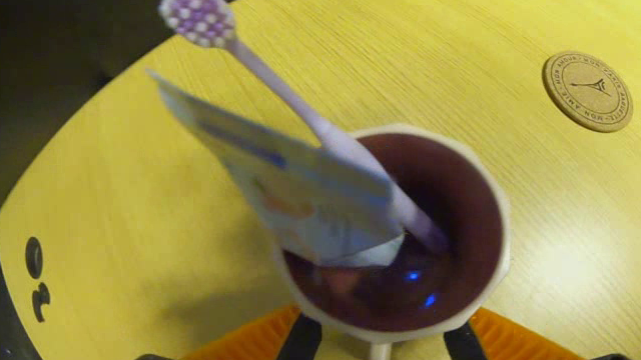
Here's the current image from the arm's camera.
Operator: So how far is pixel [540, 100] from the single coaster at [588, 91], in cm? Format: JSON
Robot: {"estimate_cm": 5.4}
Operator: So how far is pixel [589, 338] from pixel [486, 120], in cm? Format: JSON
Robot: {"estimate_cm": 19.2}
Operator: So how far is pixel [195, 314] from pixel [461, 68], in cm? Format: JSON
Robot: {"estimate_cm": 27.9}
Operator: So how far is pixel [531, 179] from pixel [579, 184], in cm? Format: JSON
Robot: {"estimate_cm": 4.0}
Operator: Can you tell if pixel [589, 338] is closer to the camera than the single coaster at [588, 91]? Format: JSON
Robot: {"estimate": true}
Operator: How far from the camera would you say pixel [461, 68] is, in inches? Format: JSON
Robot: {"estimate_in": 8.4}
